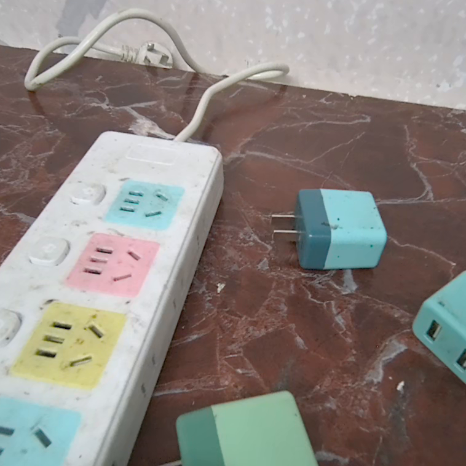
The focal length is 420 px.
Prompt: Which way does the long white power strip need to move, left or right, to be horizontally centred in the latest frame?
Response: right

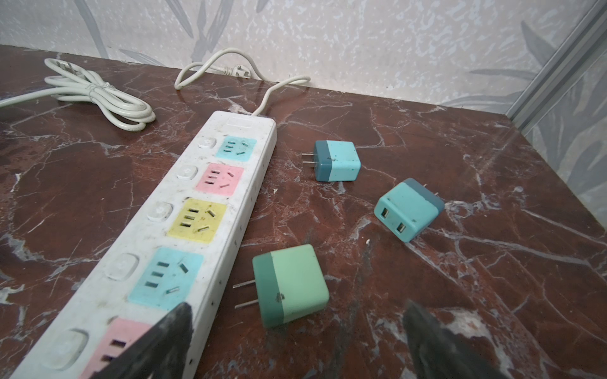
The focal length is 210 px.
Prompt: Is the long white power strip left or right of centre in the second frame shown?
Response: left

